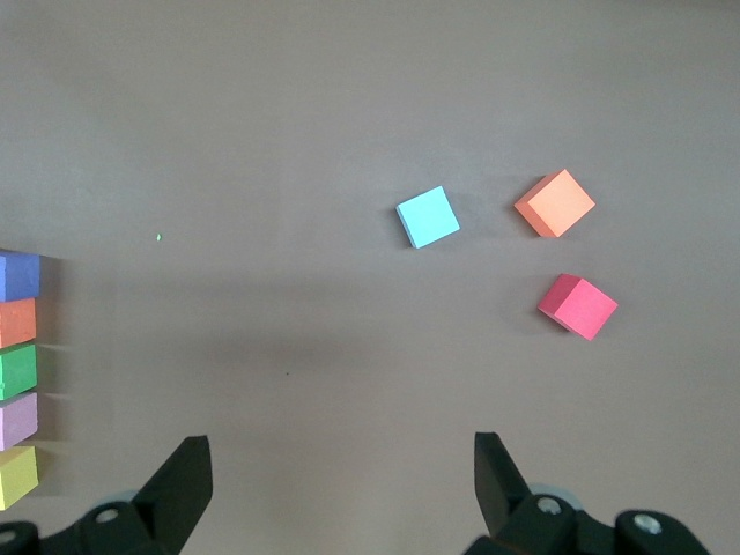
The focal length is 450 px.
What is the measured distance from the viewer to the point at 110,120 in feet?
1.967

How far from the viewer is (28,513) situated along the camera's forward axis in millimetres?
661

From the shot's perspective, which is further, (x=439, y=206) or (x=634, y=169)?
(x=634, y=169)

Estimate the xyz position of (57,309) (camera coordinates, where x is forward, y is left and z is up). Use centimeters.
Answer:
(62.9, 44.8, -4.3)

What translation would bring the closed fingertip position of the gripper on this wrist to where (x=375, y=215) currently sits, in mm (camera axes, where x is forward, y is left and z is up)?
(452, -14, 147)

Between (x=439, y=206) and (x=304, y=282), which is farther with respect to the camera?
(x=304, y=282)

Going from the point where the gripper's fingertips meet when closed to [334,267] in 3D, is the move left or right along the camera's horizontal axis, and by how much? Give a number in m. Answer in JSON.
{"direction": "left", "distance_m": 0.042}

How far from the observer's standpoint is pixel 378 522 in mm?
667

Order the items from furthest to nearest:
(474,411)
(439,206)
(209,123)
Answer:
(474,411) > (209,123) > (439,206)

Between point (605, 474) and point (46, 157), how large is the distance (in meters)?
0.915

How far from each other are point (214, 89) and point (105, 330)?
1.212ft

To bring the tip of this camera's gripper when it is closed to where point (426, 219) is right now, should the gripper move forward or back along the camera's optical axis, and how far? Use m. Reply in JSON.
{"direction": "forward", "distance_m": 0.395}

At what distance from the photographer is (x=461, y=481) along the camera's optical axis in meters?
0.660

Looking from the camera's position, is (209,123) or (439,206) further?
(209,123)

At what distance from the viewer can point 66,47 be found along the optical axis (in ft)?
1.933

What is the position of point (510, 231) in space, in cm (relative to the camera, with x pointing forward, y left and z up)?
(61.9, -19.1, 6.6)

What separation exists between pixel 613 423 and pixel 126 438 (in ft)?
2.343

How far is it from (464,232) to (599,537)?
53.9 cm

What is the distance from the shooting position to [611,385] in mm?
644

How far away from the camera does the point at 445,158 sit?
1.994ft

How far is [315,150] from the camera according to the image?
606 millimetres

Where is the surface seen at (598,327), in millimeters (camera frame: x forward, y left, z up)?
(575, -292, -63)

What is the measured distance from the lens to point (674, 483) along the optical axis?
662mm

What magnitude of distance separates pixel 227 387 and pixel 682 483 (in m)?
0.689

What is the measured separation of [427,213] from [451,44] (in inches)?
9.25

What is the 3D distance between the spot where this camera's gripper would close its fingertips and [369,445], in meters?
0.523

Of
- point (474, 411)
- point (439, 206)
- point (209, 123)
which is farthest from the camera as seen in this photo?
point (474, 411)
